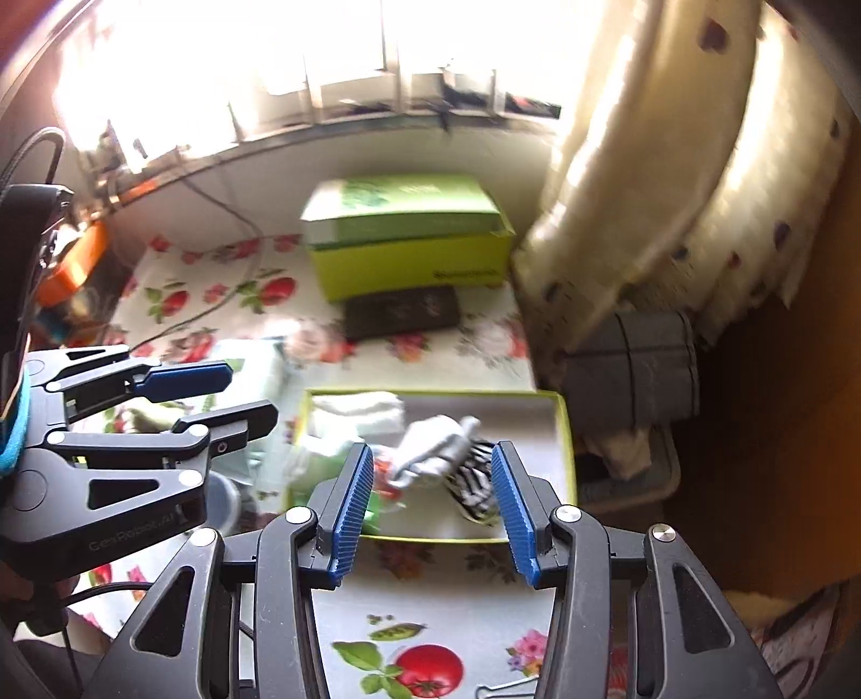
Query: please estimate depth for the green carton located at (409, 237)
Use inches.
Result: The depth is 15.9 in.
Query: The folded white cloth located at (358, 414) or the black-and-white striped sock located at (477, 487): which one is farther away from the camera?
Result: That would be the folded white cloth.
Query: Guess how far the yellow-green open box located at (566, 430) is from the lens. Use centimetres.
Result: Roughly 32.1 cm.
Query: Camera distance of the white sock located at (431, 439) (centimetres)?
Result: 30.0 cm.
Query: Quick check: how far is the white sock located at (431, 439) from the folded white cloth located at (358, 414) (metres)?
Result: I get 0.092 m.
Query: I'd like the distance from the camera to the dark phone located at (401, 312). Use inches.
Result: That's 17.8 in.
